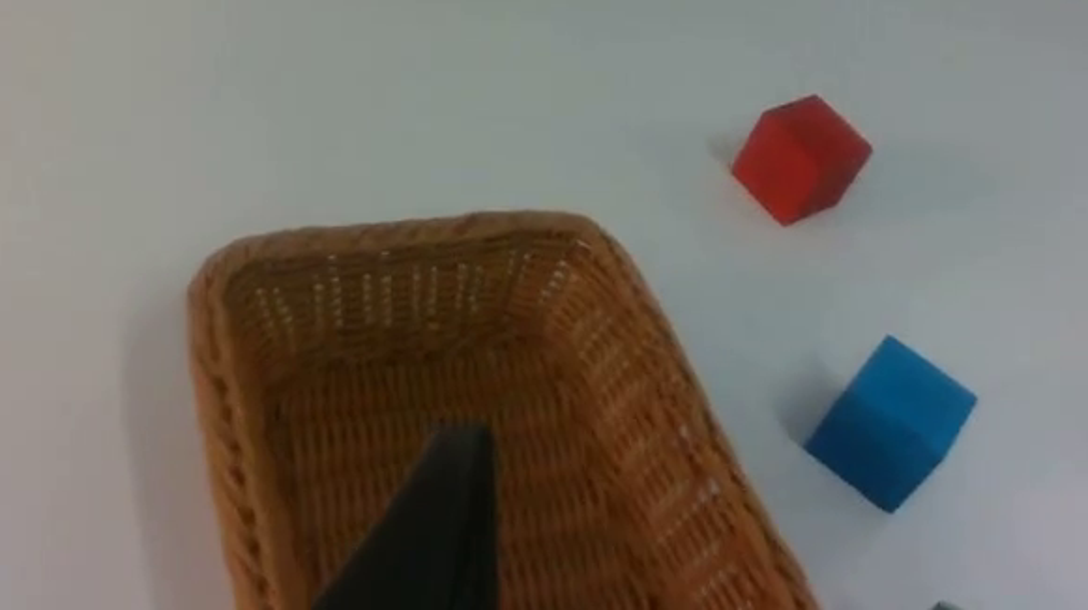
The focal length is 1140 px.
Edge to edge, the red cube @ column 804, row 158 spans 6.7 cm.
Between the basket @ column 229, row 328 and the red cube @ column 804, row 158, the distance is 34.3 cm.
